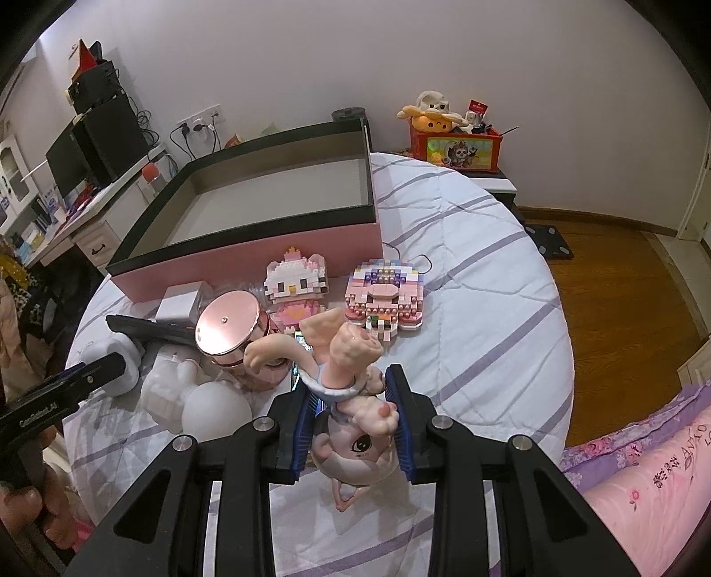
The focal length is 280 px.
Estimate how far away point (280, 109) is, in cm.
88.8
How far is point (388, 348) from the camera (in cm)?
16.7
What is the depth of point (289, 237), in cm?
18.2
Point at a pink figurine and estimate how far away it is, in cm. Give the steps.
Pixel: (297, 283)
Edge pixels: (274, 303), (325, 264)
Size in pixels = sqrt((325 - 274)^2 + (303 - 264)^2) = 64 px
True size ≈ 4.3 cm
Distance = focal length * true size / size in pixels = 280 * 4.3 / 64 = 18.8 cm
